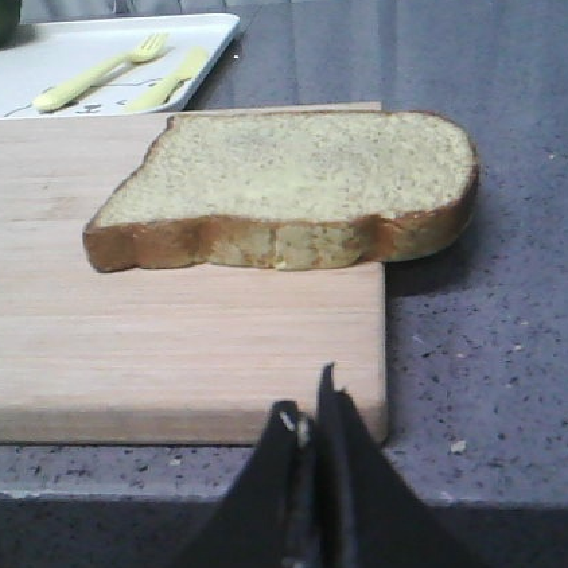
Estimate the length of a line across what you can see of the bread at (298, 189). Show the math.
True size ≈ 13.9 cm
Opposite edges: (114, 192), (476, 187)
Size in pixels = √((476 - 114)² + (192 - 187)²) = 362 px
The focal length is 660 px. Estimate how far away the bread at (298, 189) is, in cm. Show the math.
Depth = focal length · true size / size in pixels = 660 · 13.9 / 362 = 25.3 cm
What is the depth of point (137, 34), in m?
0.62
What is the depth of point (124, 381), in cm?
19.4
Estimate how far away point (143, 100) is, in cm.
43.7
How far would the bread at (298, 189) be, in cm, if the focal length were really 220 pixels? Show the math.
Depth = focal length · true size / size in pixels = 220 · 13.9 / 362 = 8.4 cm
